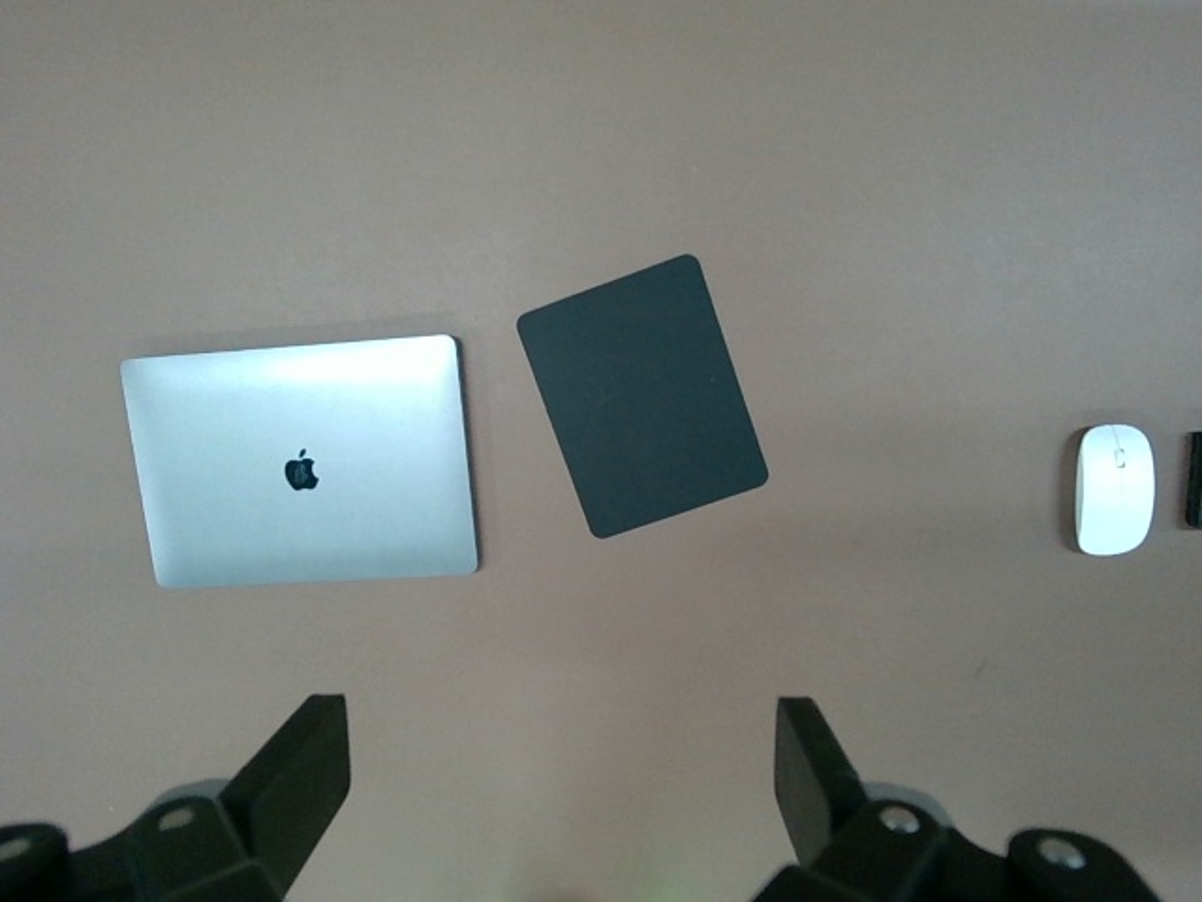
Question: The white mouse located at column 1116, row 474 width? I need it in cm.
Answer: 6.2 cm

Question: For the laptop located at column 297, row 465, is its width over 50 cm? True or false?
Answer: false

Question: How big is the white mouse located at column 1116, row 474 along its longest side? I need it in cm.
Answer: 11.0 cm

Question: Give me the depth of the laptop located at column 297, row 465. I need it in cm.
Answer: 64.5 cm

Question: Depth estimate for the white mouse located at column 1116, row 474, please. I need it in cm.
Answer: 59.8 cm

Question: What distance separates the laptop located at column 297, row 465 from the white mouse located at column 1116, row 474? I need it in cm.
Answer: 69.9 cm

